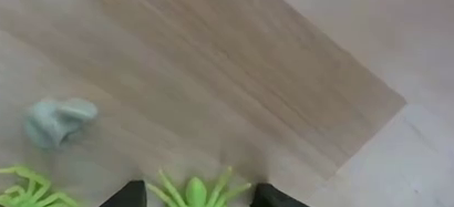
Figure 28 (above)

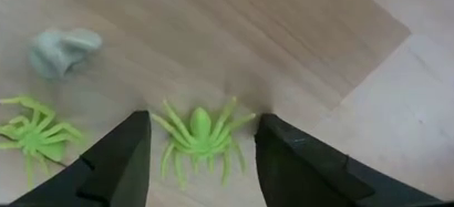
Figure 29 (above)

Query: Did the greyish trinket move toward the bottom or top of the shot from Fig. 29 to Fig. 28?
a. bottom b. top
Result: a. bottom
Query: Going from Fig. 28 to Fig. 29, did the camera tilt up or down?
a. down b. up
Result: a. down
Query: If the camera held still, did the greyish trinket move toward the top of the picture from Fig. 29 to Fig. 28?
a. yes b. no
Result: b. no
